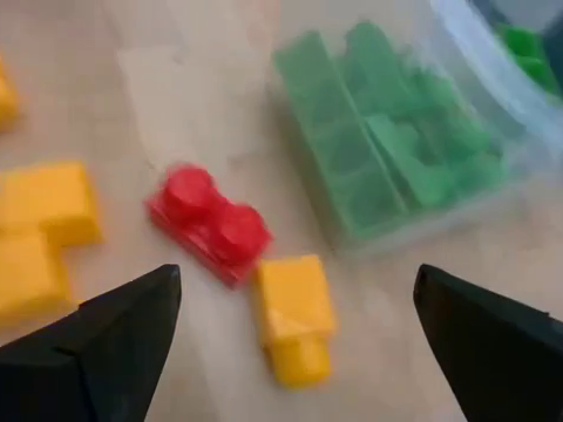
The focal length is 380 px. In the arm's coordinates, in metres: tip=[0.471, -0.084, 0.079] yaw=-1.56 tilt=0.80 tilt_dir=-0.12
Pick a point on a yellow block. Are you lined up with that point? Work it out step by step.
Yellow block: pixel (291, 307)
Spot straight below the gripper: (271, 314)
Gap right in the picture: about 0.009 m
Gap up in the picture: about 0.004 m
Picture right, in the arm's axes = (cos(yaw), sin(yaw)) = (cos(-1.56), sin(-1.56)) = (0.011, -1.000)
Picture up, in the arm's axes = (-sin(yaw), cos(yaw)) = (1.000, 0.011)
Move = gap right * picture right + gap up * picture up = 0.009 * (0.011, -1.000) + 0.004 * (1.000, 0.011) = (0.004, -0.009) m
New position = tip + move = (0.471, -0.084) + (0.004, -0.009) = (0.475, -0.093) m
Distance to move = sqrt(0.004^2 + (-0.009)^2) = 0.010 m
Lined up (within 0.02 m)? 0.010 < 0.02, so yes
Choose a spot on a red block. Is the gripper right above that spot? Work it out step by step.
Red block: pixel (210, 225)
Spot straight below the gripper: (271, 314)
Gap right in the picture: about -0.028 m
Gap up in the picture: about 0.041 m
Picture right, in the arm's axes = (cos(yaw), sin(yaw)) = (cos(-1.56), sin(-1.56)) = (0.011, -1.000)
Picture up, in the arm's axes = (-sin(yaw), cos(yaw)) = (1.000, 0.011)
Move = gap right * picture right + gap up * picture up = -0.028 * (0.011, -1.000) + 0.041 * (1.000, 0.011) = (0.041, 0.028) m
New position = tip + move = (0.471, -0.084) + (0.041, 0.028) = (0.512, -0.056) m
Distance to move = sqrt(0.041^2 + 0.028^2) = 0.050 m
Lined up (within 0.02 m)? 0.050 >= 0.02, so no
